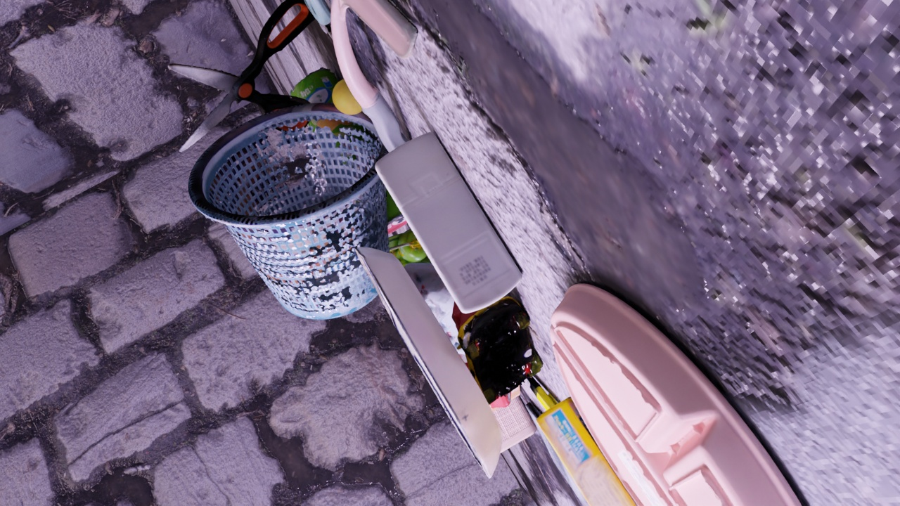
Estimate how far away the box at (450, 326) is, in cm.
74.6
